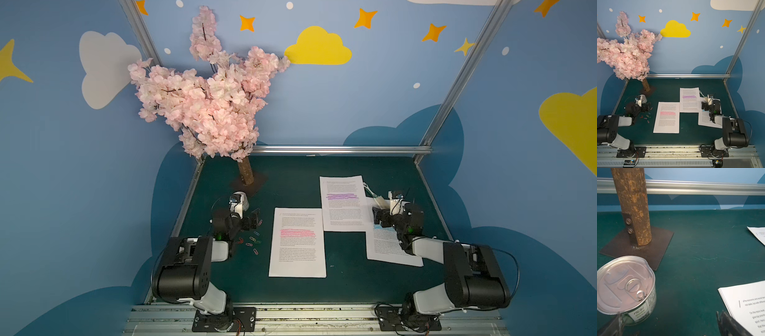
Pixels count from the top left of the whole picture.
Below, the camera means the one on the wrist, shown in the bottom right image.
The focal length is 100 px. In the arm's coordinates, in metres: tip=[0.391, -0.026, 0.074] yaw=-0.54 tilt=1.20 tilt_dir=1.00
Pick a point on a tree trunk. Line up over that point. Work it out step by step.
Tree trunk: pixel (631, 202)
Going straight down, the gripper lands at: (667, 327)
Error right in the picture ≈ -0.072 m
Error up in the picture ≈ 0.159 m
Picture right, in the arm's axes = (cos(yaw), sin(yaw)) = (cos(-0.54), sin(-0.54)) = (0.858, -0.514)
Picture up, in the arm's axes = (-sin(yaw), cos(yaw)) = (0.514, 0.858)
Move = error right · picture right + error up · picture up = -0.072 · (0.858, -0.514) + 0.159 · (0.514, 0.858) = (0.020, 0.173) m
Target = tip + move = (0.391, -0.026) + (0.020, 0.173) = (0.411, 0.147) m
Length of the move = √(0.020² + 0.173²) = 0.174 m
Lined up to begin with (within 0.02 m)? 0.174 ≥ 0.02, so no
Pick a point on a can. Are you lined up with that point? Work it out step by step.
Can: pixel (624, 285)
Going straight down, the gripper lands at: (667, 327)
Error right in the picture ≈ -0.055 m
Error up in the picture ≈ 0.031 m
Picture right, in the arm's axes = (cos(yaw), sin(yaw)) = (cos(-0.54), sin(-0.54)) = (0.858, -0.514)
Picture up, in the arm's axes = (-sin(yaw), cos(yaw)) = (0.514, 0.858)
Move = error right · picture right + error up · picture up = -0.055 · (0.858, -0.514) + 0.031 · (0.514, 0.858) = (-0.031, 0.055) m
Target = tip + move = (0.391, -0.026) + (-0.031, 0.055) = (0.360, 0.029) m
Length of the move = √((-0.031)² + 0.055²) = 0.063 m
Lined up (within 0.02 m)? 0.063 ≥ 0.02, so no
